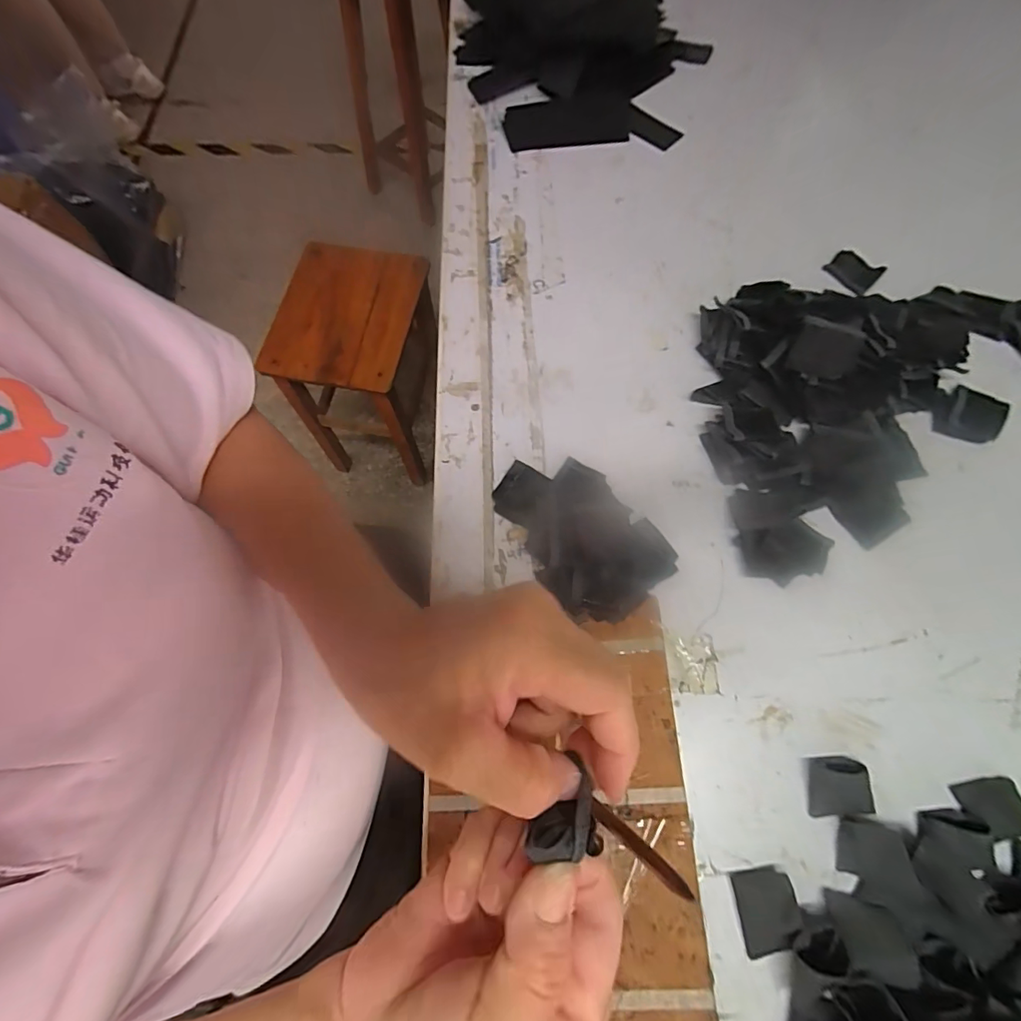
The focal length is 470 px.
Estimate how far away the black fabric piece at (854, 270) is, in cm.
51.5
